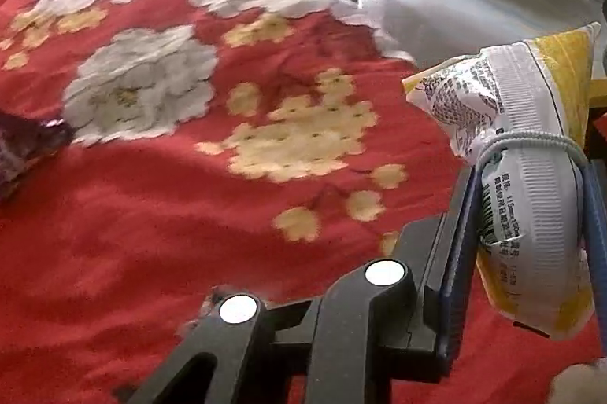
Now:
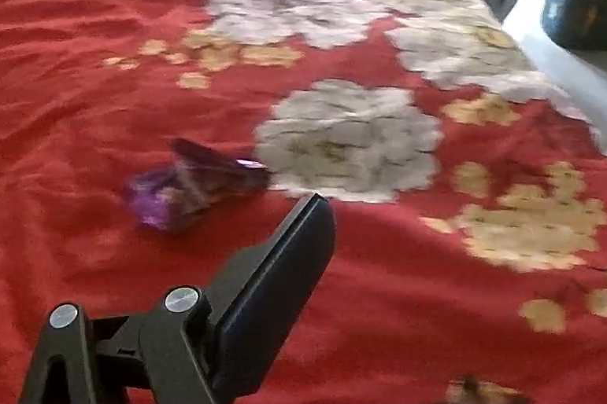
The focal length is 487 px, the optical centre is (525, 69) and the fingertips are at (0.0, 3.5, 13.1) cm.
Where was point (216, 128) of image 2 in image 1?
[33, 99]
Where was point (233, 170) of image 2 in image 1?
[38, 132]
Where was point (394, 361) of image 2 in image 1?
[168, 284]
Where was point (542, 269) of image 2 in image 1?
[299, 177]
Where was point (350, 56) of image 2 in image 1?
[147, 4]
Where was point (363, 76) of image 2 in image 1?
[156, 20]
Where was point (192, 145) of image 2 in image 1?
out of view
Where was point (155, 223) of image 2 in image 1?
out of view
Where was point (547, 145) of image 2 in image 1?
[321, 53]
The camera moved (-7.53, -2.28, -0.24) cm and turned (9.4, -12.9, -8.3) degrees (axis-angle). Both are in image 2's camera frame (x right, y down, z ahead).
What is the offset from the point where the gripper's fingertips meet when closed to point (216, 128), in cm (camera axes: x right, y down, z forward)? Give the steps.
In image 1: (33, 99)
Lens distortion: too large to triangulate
Depth by eye ≈ 24.2 cm
Right of the camera ≈ -18.2 cm
Down from the camera ≈ 3.5 cm
Offset = (right, down, depth) − fingertips = (-18.2, 3.5, 24.2) − (0.0, 3.5, 13.1) = (-18.2, 0.0, 11.1) cm
Between the fingers? no
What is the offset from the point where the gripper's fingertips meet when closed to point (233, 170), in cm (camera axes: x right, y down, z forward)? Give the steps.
In image 1: (38, 132)
Lens distortion: too large to triangulate
Depth by eye ≈ 20.3 cm
Right of the camera ≈ -14.3 cm
Down from the camera ≈ 5.0 cm
Offset = (right, down, depth) − fingertips = (-14.3, 5.0, 20.3) − (0.0, 3.5, 13.1) = (-14.3, 1.5, 7.2) cm
Between the fingers? no
